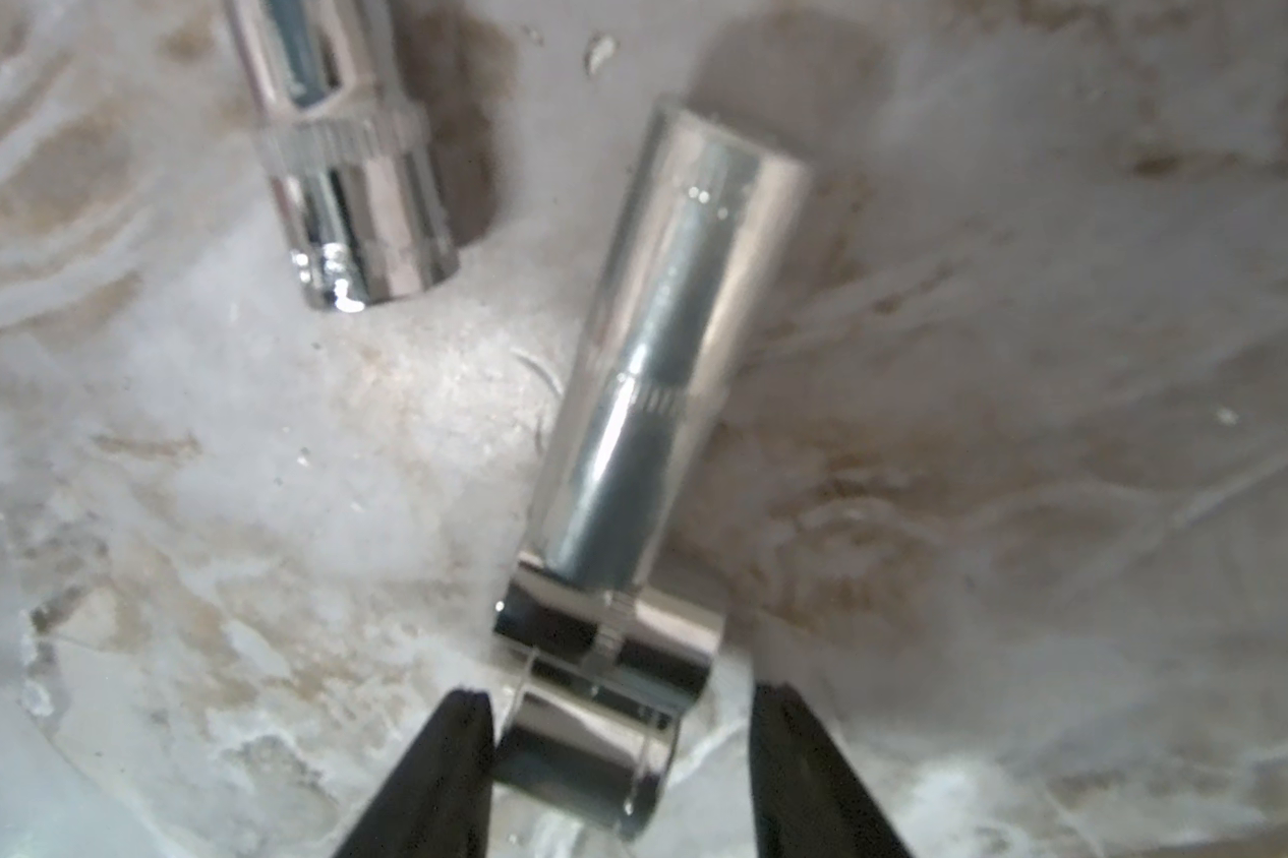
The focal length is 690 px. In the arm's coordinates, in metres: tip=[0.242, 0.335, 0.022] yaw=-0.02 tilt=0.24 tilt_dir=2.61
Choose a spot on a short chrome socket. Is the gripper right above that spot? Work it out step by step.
Short chrome socket: at (583, 751)
Spot straight below the gripper: (628, 724)
Error right in the picture: about -0.003 m
Error up in the picture: about 0.008 m, after correcting for the viewing angle (in raw pixels, the point is below the landing spot)
Picture right, in the arm's axes = (cos(yaw), sin(yaw)) = (cos(-0.02), sin(-0.02)) = (1.000, -0.020)
Picture up, in the arm's axes = (-sin(yaw), cos(yaw)) = (0.020, 1.000)
Move = error right * picture right + error up * picture up = -0.003 * (1.000, -0.020) + 0.008 * (0.020, 1.000) = (-0.003, 0.008) m
Goal = tip + move = (0.242, 0.335) + (-0.003, 0.008) = (0.239, 0.343) m
Distance to move = sqrt((-0.003)^2 + 0.008^2) = 0.009 m
Lined up (within 0.02 m)? 0.009 < 0.02, so yes
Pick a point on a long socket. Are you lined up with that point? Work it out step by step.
Long socket: at (666, 351)
Spot straight below the gripper: (628, 724)
Error right in the picture: about 0.005 m
Error up in the picture: about 0.055 m
Picture right, in the arm's axes = (cos(yaw), sin(yaw)) = (cos(-0.02), sin(-0.02)) = (1.000, -0.020)
Picture up, in the arm's axes = (-sin(yaw), cos(yaw)) = (0.020, 1.000)
Move = error right * picture right + error up * picture up = 0.005 * (1.000, -0.020) + 0.055 * (0.020, 1.000) = (0.006, 0.055) m
Goal = tip + move = (0.242, 0.335) + (0.006, 0.055) = (0.248, 0.390) m
Distance to move = sqrt(0.006^2 + 0.055^2) = 0.055 m
Lined up (within 0.02 m)? 0.055 >= 0.02, so no
